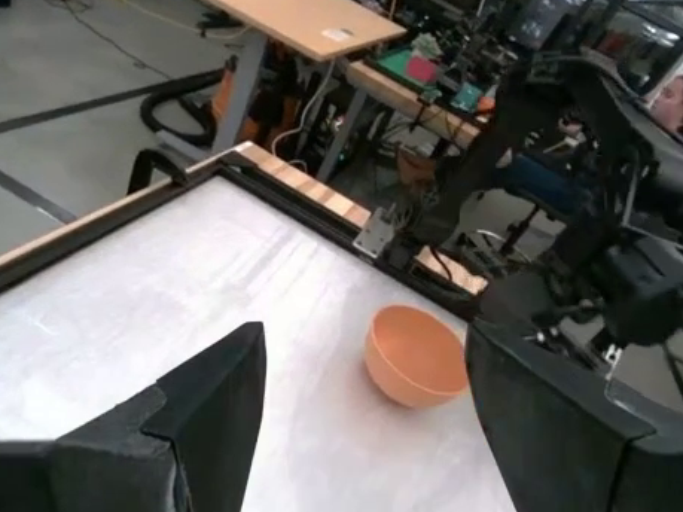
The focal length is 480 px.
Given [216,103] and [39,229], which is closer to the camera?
[39,229]

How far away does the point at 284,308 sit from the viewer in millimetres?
706

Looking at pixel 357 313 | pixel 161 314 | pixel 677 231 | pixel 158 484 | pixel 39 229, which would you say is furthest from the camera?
pixel 39 229

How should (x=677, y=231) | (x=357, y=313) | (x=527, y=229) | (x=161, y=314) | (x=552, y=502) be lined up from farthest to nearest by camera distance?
(x=527, y=229) → (x=357, y=313) → (x=161, y=314) → (x=677, y=231) → (x=552, y=502)

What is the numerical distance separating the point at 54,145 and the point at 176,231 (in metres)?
1.882

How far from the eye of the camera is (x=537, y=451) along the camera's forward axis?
78 mm

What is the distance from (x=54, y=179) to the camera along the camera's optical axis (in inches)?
78.85

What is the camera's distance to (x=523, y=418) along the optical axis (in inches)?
3.24

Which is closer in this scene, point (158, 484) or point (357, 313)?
point (158, 484)

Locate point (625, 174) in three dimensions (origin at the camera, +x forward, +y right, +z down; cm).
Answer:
(44.3, 25.6, -7.3)

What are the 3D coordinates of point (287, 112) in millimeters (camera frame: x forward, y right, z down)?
(2986, -336, -889)

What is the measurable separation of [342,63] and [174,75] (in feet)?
5.434

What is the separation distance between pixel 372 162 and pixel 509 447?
3436 mm

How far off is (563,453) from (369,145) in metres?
3.381

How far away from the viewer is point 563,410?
0.071m

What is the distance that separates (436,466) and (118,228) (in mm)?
540

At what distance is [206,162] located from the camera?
91.7 centimetres

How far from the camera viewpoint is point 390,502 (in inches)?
20.70

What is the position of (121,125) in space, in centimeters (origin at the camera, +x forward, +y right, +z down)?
(259.7, -121.2, -71.6)

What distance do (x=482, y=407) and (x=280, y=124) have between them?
3038 millimetres

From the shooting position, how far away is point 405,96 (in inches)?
90.79

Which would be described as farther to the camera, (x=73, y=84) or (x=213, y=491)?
(x=73, y=84)

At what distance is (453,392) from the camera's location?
59.7 cm
